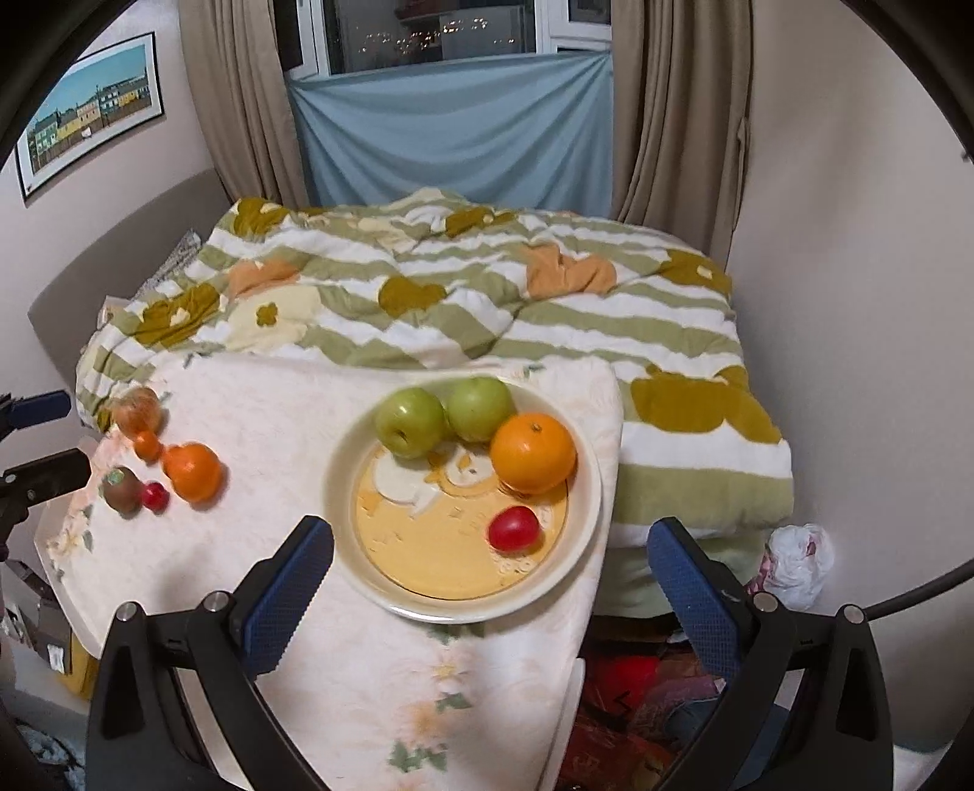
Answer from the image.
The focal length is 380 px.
Input: Of the red cherry tomato at x=515, y=528 and the big orange at x=532, y=451, which object has the smaller physical size?
Output: the red cherry tomato
Input: Moving the red cherry tomato at x=515, y=528 horizontally to reach the cream plate at x=357, y=446: right or left?
Output: left
Input: From the red cherry tomato at x=515, y=528, in which camera directions and by how much does the big orange at x=532, y=451 lie? Left/right, up/down, forward/back please.
Output: right: 11 mm / up: 48 mm / forward: 11 mm
